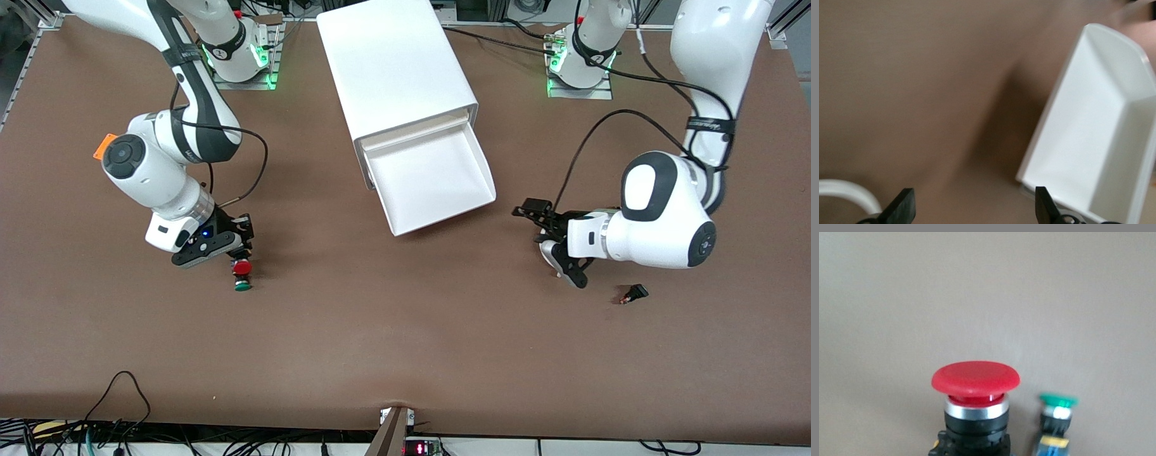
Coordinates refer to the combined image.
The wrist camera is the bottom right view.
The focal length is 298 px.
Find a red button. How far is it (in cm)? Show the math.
Position in the image: (975, 379)
Endpoints: (932, 383), (1018, 383)
Size in the image = 1018 − 932 = 86 px
True size ≈ 3.6 cm
Distance from the camera = focal length × true size ÷ size in the image = 298 × 3.6 ÷ 86 = 12.5 cm
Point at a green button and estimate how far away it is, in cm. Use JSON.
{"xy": [1056, 405], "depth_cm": 27.3}
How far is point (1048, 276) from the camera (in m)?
0.310
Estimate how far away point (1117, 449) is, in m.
0.298
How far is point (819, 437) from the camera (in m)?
0.313
